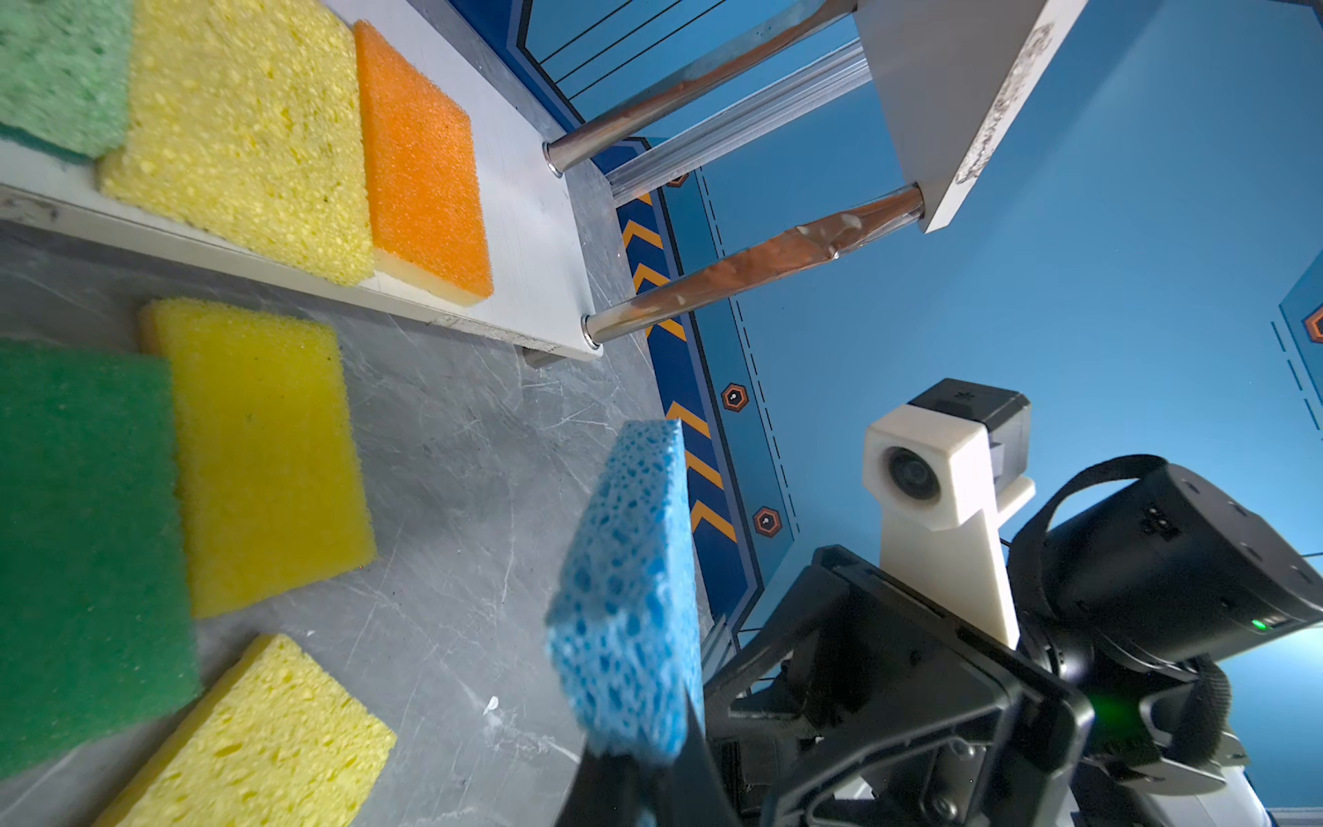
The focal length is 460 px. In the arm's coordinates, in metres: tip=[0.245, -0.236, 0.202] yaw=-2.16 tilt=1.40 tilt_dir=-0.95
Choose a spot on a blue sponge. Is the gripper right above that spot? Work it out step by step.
Blue sponge: at (608, 650)
Where the gripper would land: (132, 740)
Offset right in the image ≈ -0.037 m, after correcting for the viewing angle (in raw pixels, the point is right of the landing spot)
Offset up in the image ≈ -0.006 m, after correcting for the viewing angle (in raw pixels, the point is above the landing spot)
Image right, in the arm's axes = (cos(yaw), sin(yaw)) = (cos(-2.16), sin(-2.16)) = (-0.556, -0.831)
Image up, in the arm's axes = (-sin(yaw), cos(yaw)) = (0.831, -0.556)
Move = offset right × image right + offset up × image up = -0.037 × (-0.556, -0.831) + (-0.006) × (0.831, -0.556) = (0.016, 0.034) m
New position = tip + move = (0.245, -0.236) + (0.016, 0.034) = (0.261, -0.202) m
Distance to move = √(0.016² + 0.034²) = 0.038 m
Lined up (within 0.02 m)? 0.038 ≥ 0.02, so no
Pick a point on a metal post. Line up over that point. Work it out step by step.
Metal post: at (599, 127)
Where the gripper would land: (132, 740)
Offset right in the image ≈ 0.036 m
Offset up in the image ≈ 0.411 m
Image right, in the arm's axes = (cos(yaw), sin(yaw)) = (cos(-2.16), sin(-2.16)) = (-0.556, -0.831)
Image up, in the arm's axes = (-sin(yaw), cos(yaw)) = (0.831, -0.556)
Move = offset right × image right + offset up × image up = 0.036 × (-0.556, -0.831) + 0.411 × (0.831, -0.556) = (0.322, -0.258) m
New position = tip + move = (0.245, -0.236) + (0.322, -0.258) = (0.567, -0.494) m
Distance to move = √(0.322² + (-0.258)²) = 0.413 m
Lined up to begin with (within 0.02 m)? 0.413 ≥ 0.02, so no
